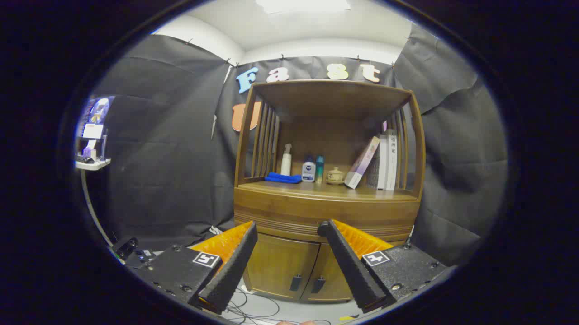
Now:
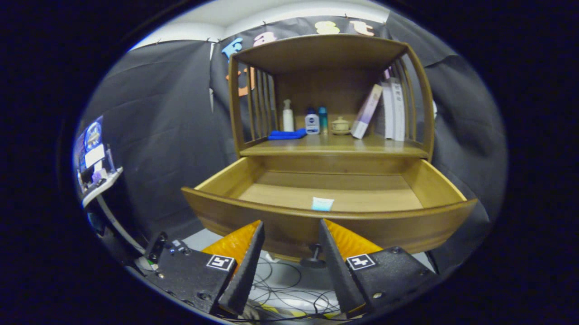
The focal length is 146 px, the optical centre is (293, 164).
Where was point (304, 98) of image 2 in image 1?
[304, 145]
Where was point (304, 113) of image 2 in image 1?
[302, 159]
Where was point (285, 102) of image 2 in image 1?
[286, 146]
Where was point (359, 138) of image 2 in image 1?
[352, 187]
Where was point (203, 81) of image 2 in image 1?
[211, 104]
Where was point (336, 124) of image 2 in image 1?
[332, 174]
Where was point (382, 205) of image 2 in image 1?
hidden
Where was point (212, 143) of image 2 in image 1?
[203, 171]
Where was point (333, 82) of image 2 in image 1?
[334, 132]
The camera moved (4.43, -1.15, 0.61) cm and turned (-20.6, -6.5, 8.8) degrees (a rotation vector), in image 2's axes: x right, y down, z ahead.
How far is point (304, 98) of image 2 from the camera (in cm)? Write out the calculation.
In image 1: (304, 145)
Lens distortion: too large to triangulate
Depth ~ 62.6 cm
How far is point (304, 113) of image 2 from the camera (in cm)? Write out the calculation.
In image 1: (302, 159)
Lens distortion: too large to triangulate
Depth ~ 65.5 cm
